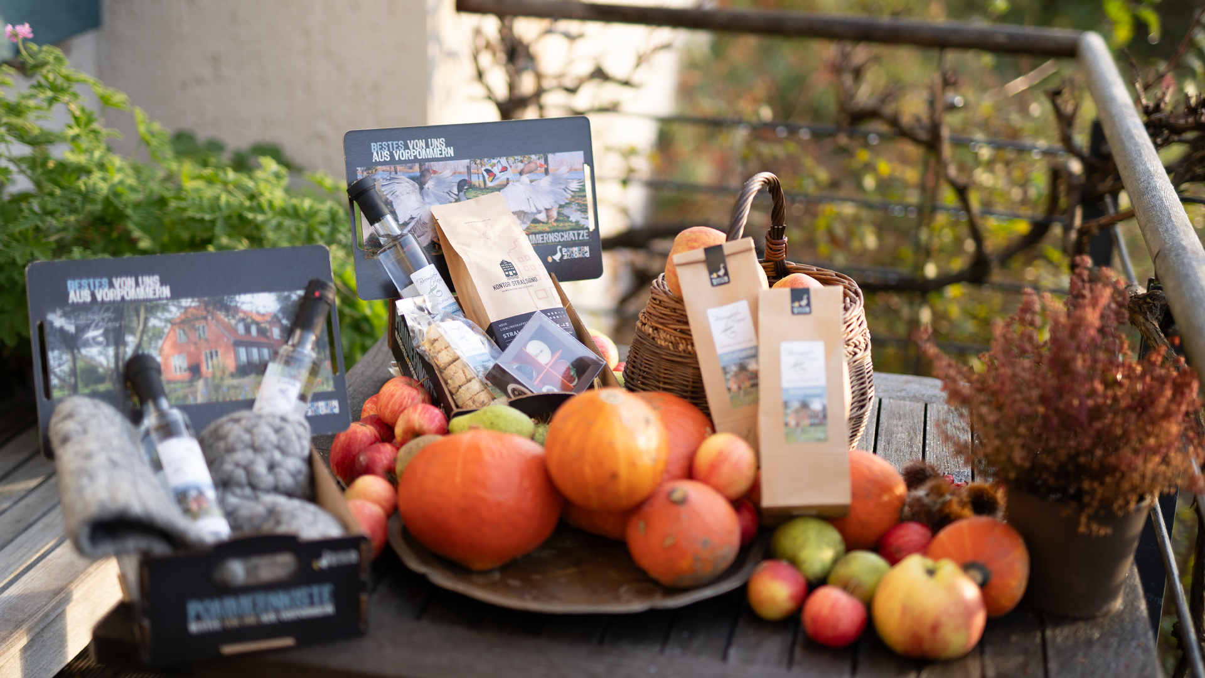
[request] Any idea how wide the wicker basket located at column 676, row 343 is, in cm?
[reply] roughly 28.0 cm
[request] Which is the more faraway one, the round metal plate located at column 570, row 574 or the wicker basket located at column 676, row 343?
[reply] the wicker basket
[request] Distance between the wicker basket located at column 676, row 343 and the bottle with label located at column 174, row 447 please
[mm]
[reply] roughly 567 mm
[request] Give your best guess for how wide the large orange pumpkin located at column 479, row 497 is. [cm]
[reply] roughly 16.5 cm
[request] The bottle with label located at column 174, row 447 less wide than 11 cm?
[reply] yes
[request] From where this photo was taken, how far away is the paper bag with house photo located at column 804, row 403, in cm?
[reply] roughly 117.4 cm
